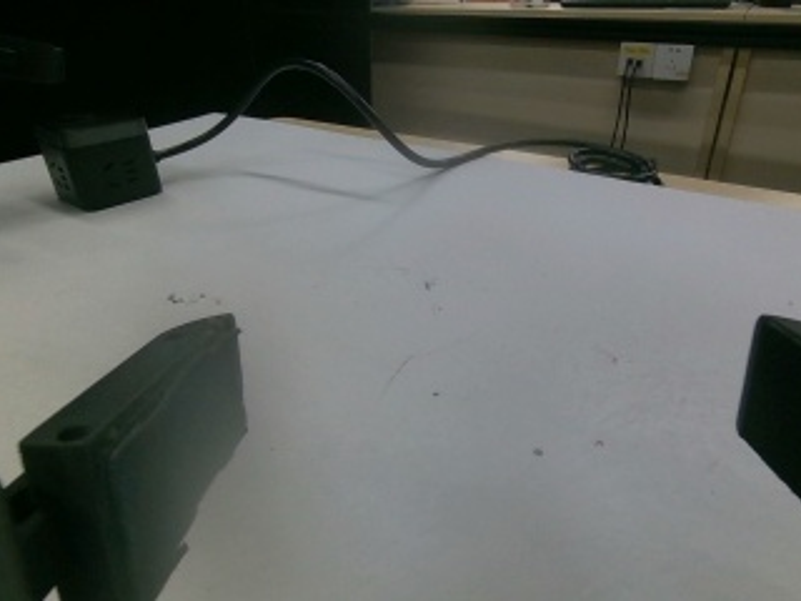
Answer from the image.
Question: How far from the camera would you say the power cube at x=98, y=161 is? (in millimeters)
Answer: 376 mm

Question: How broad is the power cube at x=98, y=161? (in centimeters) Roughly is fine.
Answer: 7 cm

